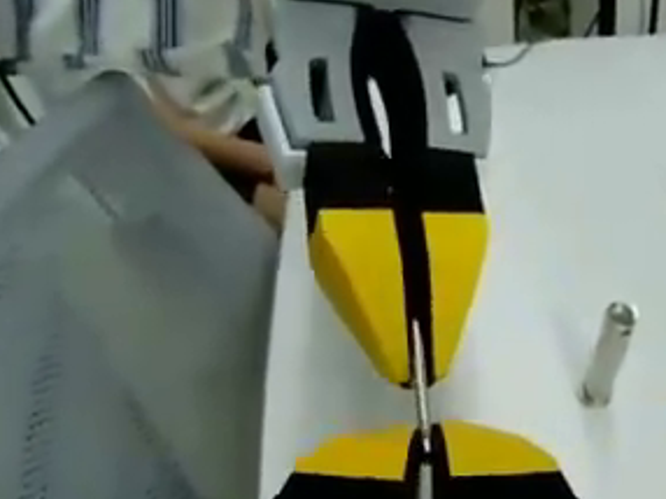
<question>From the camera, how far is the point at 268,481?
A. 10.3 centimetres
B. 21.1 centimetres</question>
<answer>B</answer>
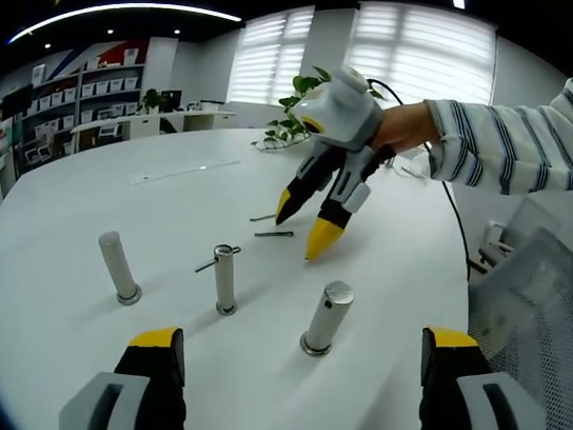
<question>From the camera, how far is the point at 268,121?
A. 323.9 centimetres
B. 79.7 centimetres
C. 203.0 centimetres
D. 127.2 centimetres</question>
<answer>A</answer>
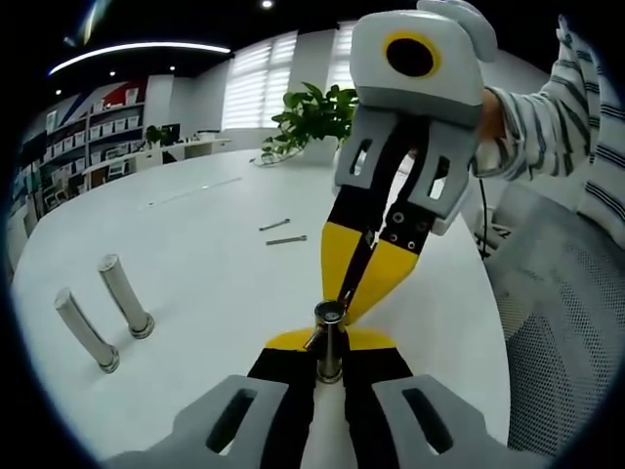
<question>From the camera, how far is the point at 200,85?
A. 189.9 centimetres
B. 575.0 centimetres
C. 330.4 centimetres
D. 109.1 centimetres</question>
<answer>C</answer>
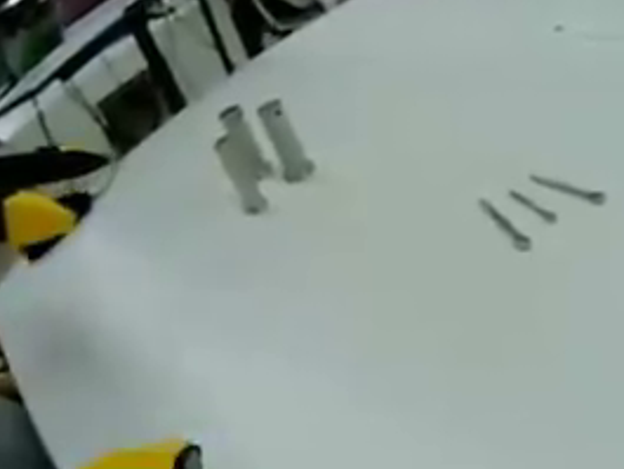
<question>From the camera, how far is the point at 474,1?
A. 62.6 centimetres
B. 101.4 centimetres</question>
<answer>A</answer>
